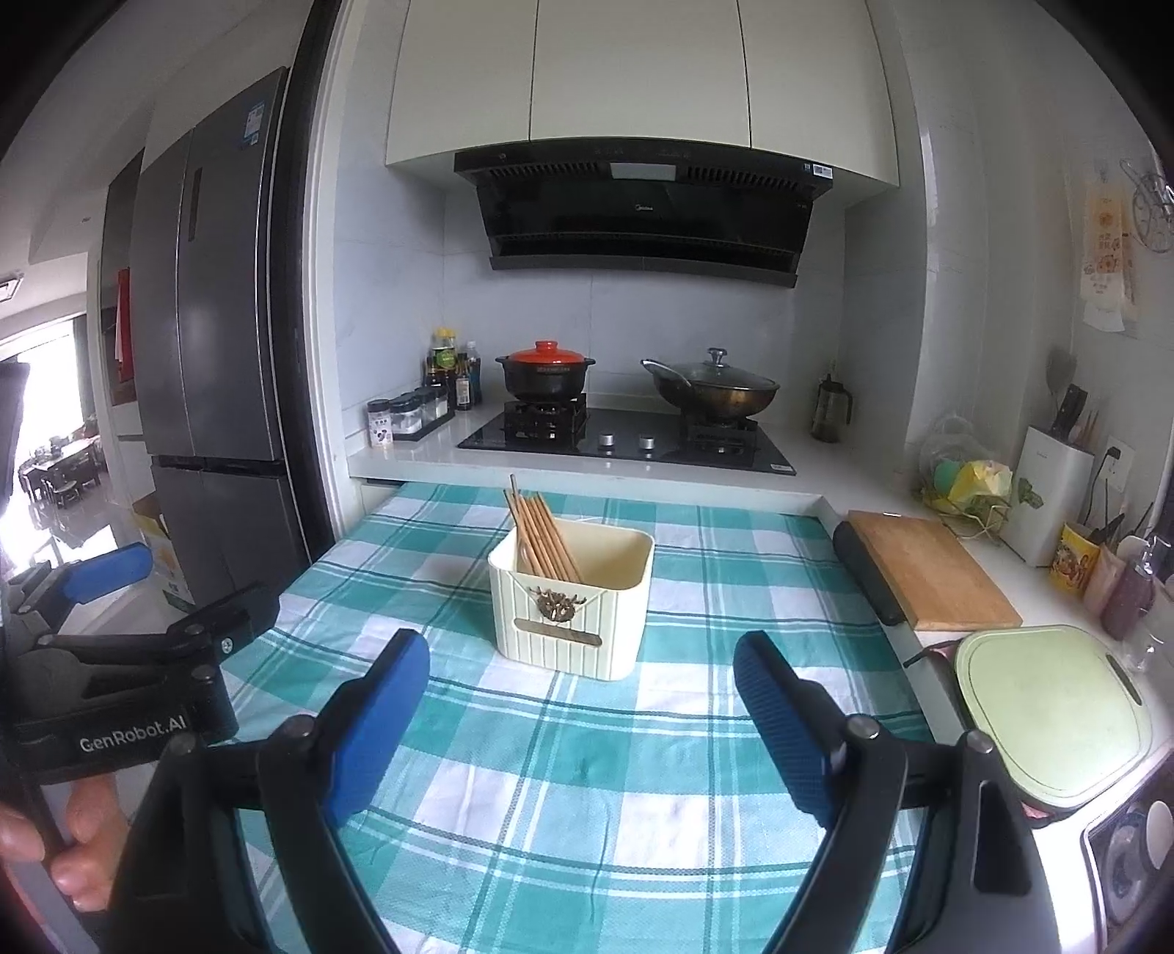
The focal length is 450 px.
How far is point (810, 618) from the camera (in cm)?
55.7
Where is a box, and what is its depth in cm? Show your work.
Position in the image: (569, 627)
Endpoints: (491, 587), (646, 607)
Size in pixels = √((646 - 491)² + (607 - 587)²) = 156 px
Physical size ≈ 16.2 cm
Depth = focal length · physical size / size in pixels = 450 · 16.2 / 156 = 46.7 cm
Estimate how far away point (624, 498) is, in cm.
87.7
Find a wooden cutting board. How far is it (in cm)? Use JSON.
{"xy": [935, 581], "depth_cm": 48.7}
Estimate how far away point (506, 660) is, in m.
0.498
